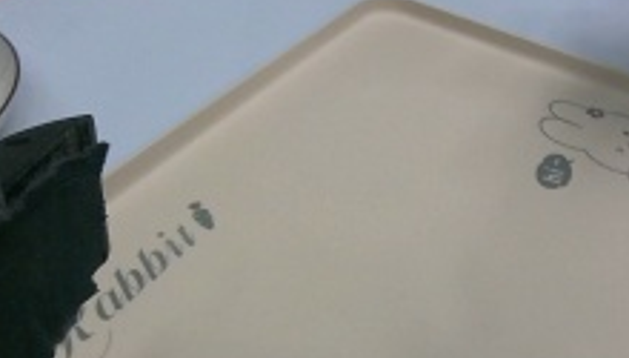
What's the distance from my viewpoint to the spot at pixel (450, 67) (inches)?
16.3 in
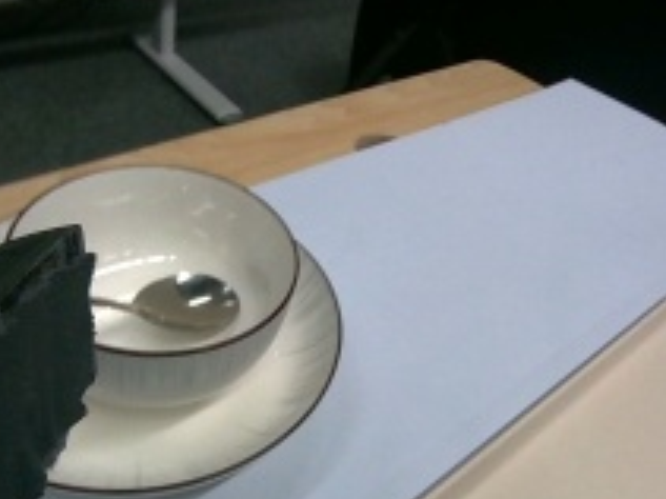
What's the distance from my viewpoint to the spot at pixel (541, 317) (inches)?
15.5 in
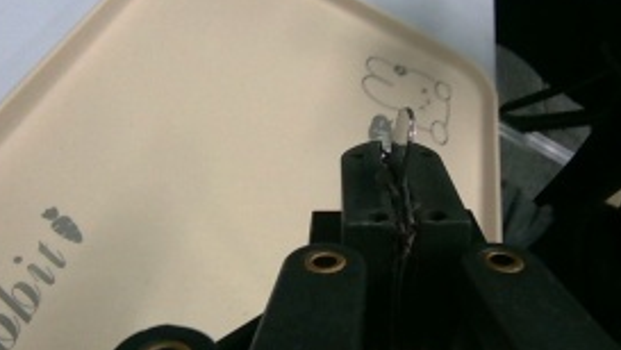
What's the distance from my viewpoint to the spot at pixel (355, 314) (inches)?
2.5 in
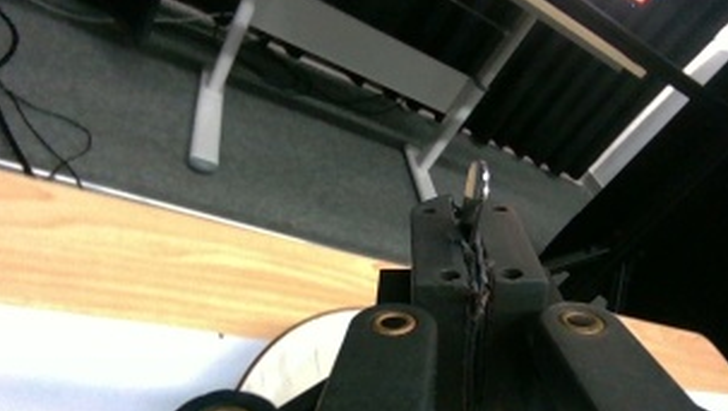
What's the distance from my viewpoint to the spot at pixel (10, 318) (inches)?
8.2 in
